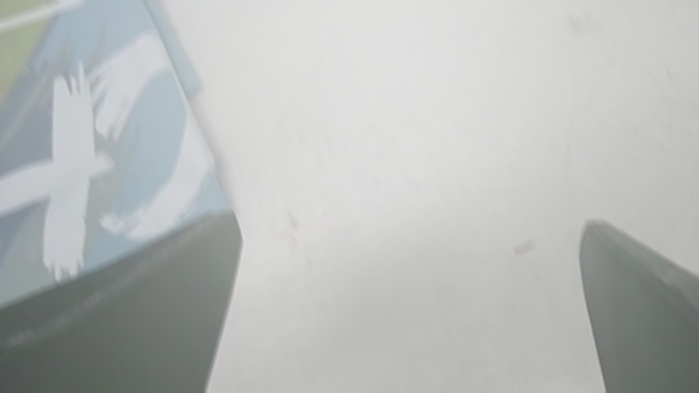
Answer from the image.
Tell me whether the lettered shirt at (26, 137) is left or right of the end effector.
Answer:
left
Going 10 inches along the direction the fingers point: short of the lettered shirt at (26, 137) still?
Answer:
no
